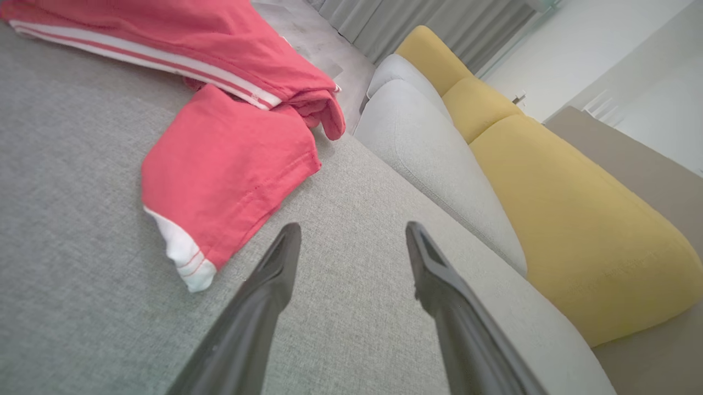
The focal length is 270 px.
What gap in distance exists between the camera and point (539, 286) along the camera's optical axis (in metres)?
0.755

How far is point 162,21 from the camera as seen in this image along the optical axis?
0.170m

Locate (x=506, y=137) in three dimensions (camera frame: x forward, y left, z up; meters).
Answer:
(1.357, -0.789, 0.371)

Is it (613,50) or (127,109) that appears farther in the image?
(613,50)

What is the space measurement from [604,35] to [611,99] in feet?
1.812

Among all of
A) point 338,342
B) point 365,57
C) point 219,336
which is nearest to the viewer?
point 219,336

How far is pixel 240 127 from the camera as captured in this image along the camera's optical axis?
0.575ft

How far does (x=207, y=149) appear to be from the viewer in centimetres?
15.6

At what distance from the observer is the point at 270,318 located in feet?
0.241

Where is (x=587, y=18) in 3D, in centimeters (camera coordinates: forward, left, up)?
(197.0, -184.3, 149.7)

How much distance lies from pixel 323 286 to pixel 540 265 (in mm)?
847

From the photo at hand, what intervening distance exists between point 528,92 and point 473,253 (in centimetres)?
224.4

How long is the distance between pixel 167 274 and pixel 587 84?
2226mm

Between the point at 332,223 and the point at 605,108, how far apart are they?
2126 millimetres

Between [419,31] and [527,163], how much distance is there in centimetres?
192.8

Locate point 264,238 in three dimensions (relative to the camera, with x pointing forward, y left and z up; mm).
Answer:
(171, 55, -19)

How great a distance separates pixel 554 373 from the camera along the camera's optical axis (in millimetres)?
319

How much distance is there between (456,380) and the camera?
0.065 meters

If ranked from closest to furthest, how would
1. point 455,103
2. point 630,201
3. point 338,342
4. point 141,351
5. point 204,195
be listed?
1. point 141,351
2. point 204,195
3. point 338,342
4. point 630,201
5. point 455,103

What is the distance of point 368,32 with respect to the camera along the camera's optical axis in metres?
3.138

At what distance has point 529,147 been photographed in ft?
3.834

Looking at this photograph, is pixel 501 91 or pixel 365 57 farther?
pixel 365 57

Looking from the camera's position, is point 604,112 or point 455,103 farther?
point 455,103
